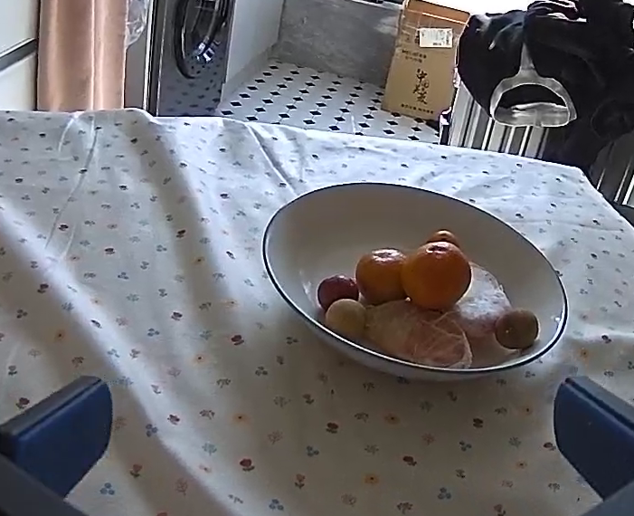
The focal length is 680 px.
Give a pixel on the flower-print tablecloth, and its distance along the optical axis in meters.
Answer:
[27,253], 0.417 meters

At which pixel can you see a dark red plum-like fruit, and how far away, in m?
[336,289], 0.422 m

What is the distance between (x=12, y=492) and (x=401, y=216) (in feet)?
1.48

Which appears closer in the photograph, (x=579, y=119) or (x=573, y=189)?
(x=573, y=189)

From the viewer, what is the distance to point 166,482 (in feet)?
1.02

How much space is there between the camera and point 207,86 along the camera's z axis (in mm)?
2186

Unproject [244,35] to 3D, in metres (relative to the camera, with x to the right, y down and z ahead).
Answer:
(-0.281, -0.847, 2.470)

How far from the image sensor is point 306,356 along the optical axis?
405mm

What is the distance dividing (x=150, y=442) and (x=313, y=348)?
0.12 metres

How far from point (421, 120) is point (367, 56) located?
1.571 ft

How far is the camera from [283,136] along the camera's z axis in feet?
2.14

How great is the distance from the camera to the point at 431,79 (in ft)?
8.32

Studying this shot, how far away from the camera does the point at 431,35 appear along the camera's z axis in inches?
97.95

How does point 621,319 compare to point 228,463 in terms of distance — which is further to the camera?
point 621,319

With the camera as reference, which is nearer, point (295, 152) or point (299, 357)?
point (299, 357)

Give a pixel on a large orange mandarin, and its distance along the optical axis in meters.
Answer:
(436, 277), 0.400 meters

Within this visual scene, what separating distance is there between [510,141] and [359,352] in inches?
46.25

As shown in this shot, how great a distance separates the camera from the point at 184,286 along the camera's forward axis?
0.44 metres

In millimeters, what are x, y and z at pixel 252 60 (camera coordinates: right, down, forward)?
(-266, -806, 2667)

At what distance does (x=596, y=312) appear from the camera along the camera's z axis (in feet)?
1.60
